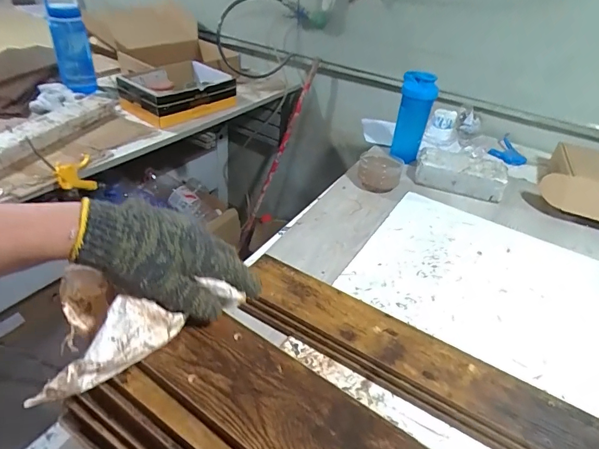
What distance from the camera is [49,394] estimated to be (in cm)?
31.8

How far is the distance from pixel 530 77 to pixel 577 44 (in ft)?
0.561

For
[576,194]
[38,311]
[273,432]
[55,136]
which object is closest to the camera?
[273,432]

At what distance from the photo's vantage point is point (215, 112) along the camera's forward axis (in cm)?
134.8

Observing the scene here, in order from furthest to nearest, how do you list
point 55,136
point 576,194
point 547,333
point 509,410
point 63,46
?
point 63,46
point 55,136
point 576,194
point 547,333
point 509,410

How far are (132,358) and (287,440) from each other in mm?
142

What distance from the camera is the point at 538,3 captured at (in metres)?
1.274

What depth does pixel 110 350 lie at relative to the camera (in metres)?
0.322

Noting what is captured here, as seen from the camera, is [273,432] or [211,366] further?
[211,366]

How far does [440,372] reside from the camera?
1.726 ft

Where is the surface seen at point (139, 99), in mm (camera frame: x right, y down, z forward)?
(-502, -391, 1267)

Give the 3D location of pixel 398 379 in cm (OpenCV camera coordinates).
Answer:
(12.8, 20.2, 52.4)

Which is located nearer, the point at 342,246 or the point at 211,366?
the point at 211,366

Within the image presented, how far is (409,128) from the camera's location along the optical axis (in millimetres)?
1060

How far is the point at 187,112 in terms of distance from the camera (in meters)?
1.276

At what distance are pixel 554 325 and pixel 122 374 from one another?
0.671 meters

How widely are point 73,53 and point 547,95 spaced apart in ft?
5.552

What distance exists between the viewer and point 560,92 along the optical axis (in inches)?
56.94

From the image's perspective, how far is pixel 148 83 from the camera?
119.3 cm

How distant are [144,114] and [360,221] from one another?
2.597 feet

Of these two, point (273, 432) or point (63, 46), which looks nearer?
point (273, 432)

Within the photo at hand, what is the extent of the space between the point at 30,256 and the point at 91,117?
106.6 centimetres

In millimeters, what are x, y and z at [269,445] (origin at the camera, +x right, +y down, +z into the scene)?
(-22, 162, 296)
